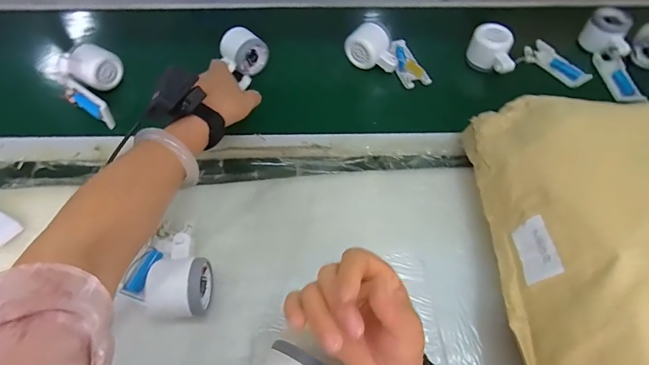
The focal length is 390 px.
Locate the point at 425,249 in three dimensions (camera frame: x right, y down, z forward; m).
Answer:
(0.118, 0.078, 0.453)

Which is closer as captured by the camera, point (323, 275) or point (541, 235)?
point (323, 275)

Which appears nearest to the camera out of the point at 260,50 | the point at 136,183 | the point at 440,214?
the point at 136,183

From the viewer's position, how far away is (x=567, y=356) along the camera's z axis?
0.31 meters

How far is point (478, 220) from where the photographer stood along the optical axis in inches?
17.83

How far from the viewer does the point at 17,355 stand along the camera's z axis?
0.657 ft

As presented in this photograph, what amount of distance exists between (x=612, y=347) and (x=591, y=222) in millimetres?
103

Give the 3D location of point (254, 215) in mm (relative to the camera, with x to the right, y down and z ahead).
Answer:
(-88, 42, 487)

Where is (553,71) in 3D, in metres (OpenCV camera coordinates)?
(0.363, -0.177, 0.616)

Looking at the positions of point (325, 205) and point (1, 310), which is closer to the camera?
point (1, 310)

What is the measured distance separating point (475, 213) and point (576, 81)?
1.059 ft

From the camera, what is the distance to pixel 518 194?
402mm

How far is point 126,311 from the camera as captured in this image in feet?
1.37

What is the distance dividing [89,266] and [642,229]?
17.16 inches

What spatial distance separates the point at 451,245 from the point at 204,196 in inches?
11.94

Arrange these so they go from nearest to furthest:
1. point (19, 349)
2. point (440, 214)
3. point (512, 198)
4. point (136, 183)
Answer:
point (19, 349), point (136, 183), point (512, 198), point (440, 214)

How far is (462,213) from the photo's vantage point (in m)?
0.46

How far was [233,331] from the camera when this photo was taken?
0.45 m

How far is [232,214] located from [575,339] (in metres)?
0.37

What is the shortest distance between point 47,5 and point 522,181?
2.884ft

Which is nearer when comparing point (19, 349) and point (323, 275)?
point (19, 349)

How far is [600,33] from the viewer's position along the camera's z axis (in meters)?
0.63

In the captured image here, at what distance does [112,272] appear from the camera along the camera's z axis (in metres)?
0.30
